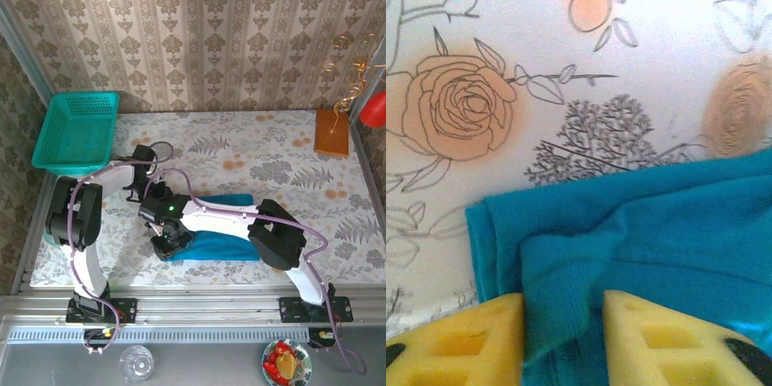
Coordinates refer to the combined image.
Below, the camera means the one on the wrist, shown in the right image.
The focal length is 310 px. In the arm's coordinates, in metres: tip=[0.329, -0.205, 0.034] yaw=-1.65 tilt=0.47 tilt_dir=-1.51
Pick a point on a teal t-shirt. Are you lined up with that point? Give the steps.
Teal t-shirt: at (684, 240)
Going straight down, the gripper lands at: (564, 308)
Error right in the picture ≈ 0.046 m
Error up in the picture ≈ 0.010 m
Picture right, in the arm's axes = (cos(yaw), sin(yaw)) = (cos(-1.65), sin(-1.65)) = (-0.079, -0.997)
Picture up, in the arm's axes = (-sin(yaw), cos(yaw)) = (0.997, -0.079)
Move = error right · picture right + error up · picture up = 0.046 · (-0.079, -0.997) + 0.010 · (0.997, -0.079) = (0.006, -0.047) m
Goal = tip + move = (0.329, -0.205) + (0.006, -0.047) = (0.335, -0.252) m
Length of the move = √(0.006² + (-0.047)²) = 0.047 m
Lined up (within 0.02 m)? 0.047 ≥ 0.02, so no
